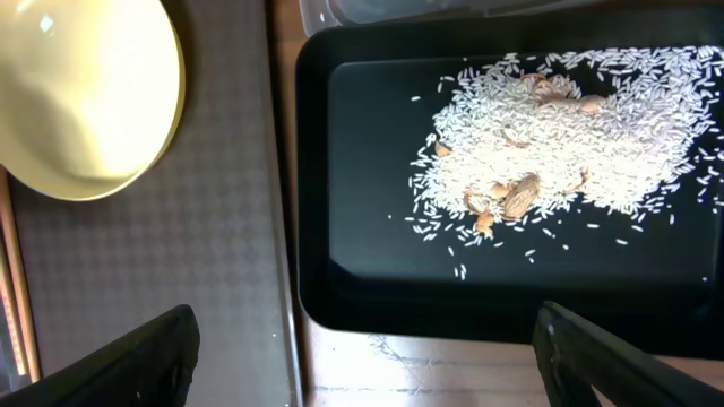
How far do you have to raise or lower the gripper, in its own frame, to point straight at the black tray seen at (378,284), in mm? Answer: 93 down
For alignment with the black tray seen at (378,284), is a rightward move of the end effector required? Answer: yes
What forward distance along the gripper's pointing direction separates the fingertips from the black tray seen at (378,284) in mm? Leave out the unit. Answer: 145
